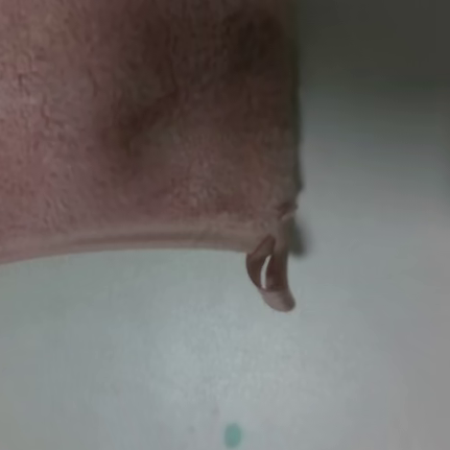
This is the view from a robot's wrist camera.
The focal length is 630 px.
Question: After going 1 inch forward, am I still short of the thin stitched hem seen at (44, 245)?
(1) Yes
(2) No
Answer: 1

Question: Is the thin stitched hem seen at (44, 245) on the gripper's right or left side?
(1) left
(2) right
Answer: 1

